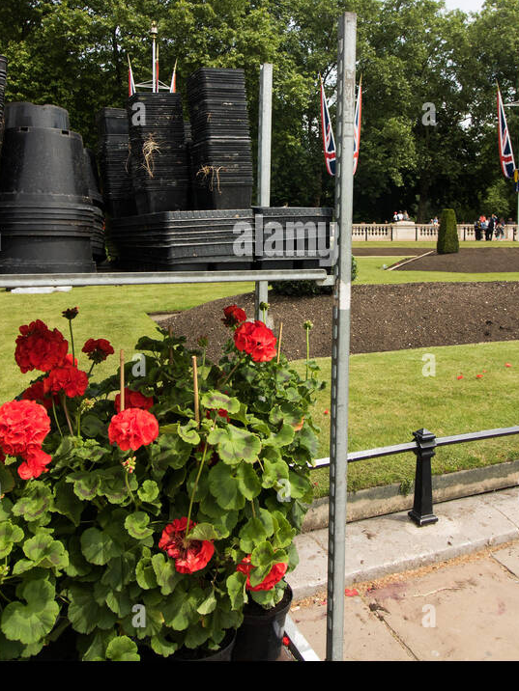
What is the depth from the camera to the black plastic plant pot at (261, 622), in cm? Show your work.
Edge pixels: (287, 582), (270, 660)
Physical span across the view ≈ 38.4 cm
Apparent span = √((287 - 270)² + (660 - 582)²) = 80 px
Focal length ≈ 620 px
Distance from the camera = focal length · physical span / apparent span = 620 · 38.4 / 80 = 297.6 cm
